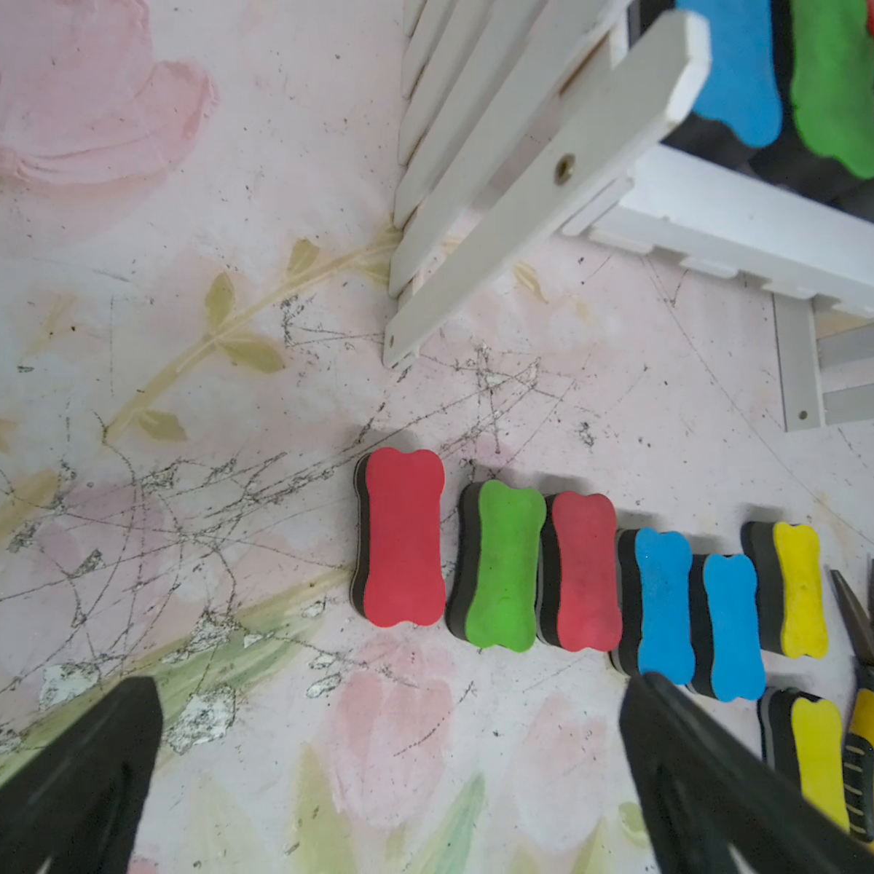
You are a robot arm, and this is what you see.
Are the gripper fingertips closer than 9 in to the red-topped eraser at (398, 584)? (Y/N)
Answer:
Y
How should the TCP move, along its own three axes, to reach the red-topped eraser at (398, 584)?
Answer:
0.1 in to the right, 2.5 in down and 3.8 in forward
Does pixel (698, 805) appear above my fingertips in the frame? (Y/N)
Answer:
N
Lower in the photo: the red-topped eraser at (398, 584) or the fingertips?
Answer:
the fingertips
